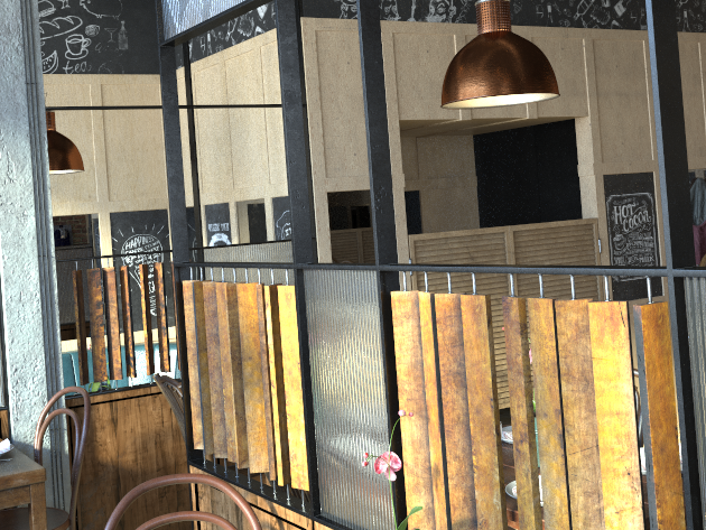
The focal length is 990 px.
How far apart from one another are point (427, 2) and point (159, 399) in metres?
2.53

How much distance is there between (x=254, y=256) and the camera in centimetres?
476

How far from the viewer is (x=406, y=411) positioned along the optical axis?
2.04 metres

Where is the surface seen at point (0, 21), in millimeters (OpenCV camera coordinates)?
(-1484, -1021, 4005)

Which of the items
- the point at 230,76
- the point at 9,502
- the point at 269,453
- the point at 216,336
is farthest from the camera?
the point at 230,76

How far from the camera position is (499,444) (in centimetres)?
185

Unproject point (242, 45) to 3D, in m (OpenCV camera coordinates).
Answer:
(-0.61, -1.22, 5.39)

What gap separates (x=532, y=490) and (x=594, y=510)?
0.42 ft

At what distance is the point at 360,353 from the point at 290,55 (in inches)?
28.6

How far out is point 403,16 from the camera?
5.21 metres

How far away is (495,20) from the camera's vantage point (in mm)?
3053

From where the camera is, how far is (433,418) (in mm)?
1983

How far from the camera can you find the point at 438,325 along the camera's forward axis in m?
1.92

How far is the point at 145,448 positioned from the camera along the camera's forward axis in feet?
14.5

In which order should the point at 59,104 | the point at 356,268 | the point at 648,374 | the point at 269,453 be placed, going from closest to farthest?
the point at 648,374 < the point at 356,268 < the point at 269,453 < the point at 59,104

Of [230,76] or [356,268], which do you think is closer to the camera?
[356,268]

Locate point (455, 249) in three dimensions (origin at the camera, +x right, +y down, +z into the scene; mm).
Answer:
(550, -88, 5397)

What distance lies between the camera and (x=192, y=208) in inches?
242

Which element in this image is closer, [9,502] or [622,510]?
[622,510]

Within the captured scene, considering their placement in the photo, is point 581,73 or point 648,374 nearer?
point 648,374

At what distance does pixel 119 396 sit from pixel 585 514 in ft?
10.00

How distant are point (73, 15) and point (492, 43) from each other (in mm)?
3815

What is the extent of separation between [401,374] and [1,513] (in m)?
2.50
